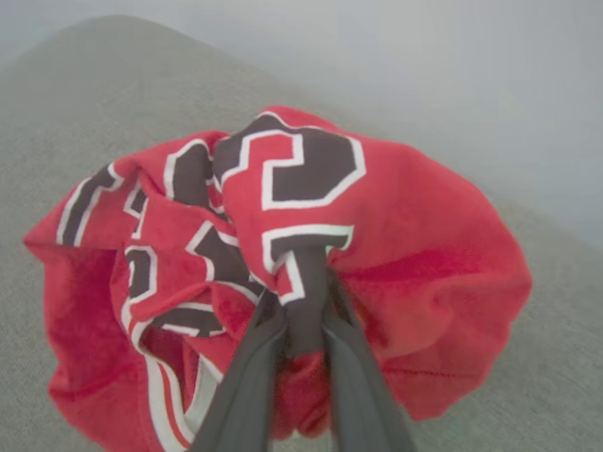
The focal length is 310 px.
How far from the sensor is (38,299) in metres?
0.221

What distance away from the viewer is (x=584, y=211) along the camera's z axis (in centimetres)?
37.0

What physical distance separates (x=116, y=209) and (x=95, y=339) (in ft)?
0.234

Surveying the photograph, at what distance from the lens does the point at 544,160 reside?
355 millimetres

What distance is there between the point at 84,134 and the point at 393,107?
367 mm

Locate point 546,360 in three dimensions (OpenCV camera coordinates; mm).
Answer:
(162, 89, 202)

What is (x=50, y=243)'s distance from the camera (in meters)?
0.133

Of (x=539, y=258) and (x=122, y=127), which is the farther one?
(x=122, y=127)

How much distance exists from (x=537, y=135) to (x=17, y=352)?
51.4cm

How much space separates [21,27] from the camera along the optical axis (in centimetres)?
69.9

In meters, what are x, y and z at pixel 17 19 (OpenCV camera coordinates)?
(-0.678, -0.496, 0.688)

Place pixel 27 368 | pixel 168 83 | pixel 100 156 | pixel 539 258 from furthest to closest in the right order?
pixel 168 83 → pixel 100 156 → pixel 539 258 → pixel 27 368

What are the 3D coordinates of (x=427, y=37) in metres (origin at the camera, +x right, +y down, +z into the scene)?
(0.134, -0.200, 0.326)

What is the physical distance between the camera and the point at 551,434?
0.180 meters

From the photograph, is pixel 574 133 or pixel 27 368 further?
pixel 574 133

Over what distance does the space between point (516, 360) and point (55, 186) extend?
38.7 cm

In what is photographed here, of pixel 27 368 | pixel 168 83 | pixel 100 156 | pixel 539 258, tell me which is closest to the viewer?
pixel 27 368

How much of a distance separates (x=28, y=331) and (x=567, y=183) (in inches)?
21.36

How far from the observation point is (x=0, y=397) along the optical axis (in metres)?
0.196

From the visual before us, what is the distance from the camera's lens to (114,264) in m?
0.147

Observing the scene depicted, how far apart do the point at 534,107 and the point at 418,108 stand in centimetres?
12.6

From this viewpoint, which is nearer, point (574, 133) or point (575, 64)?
point (575, 64)

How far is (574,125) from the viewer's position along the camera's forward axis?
0.308m
